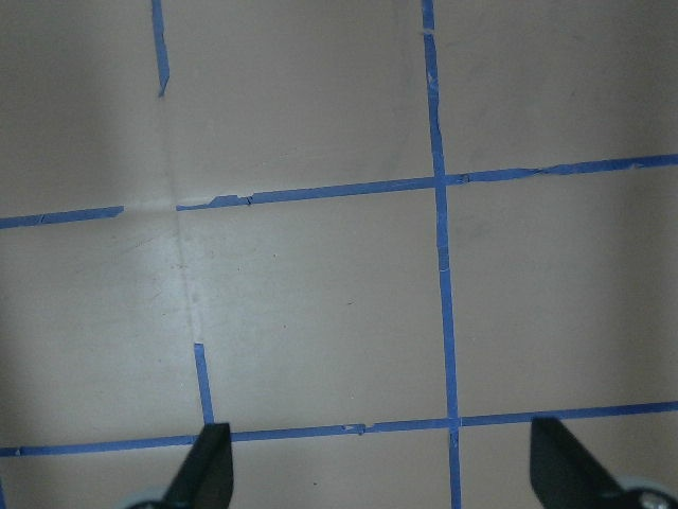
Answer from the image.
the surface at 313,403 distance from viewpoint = 50 cm
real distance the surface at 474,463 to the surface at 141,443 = 34 cm
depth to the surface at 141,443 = 51 cm
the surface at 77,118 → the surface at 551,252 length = 46 cm
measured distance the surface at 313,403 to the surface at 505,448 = 20 cm
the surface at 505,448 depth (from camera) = 50 cm
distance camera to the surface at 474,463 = 50 cm
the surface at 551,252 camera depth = 47 cm
